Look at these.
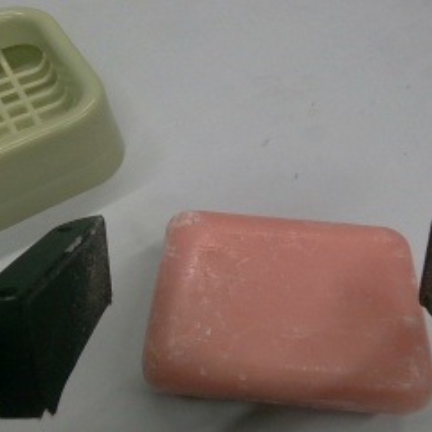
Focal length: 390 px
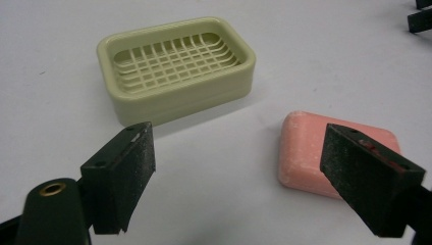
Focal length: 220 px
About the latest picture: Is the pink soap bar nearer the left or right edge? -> Right.
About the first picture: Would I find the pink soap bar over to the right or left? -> Right.
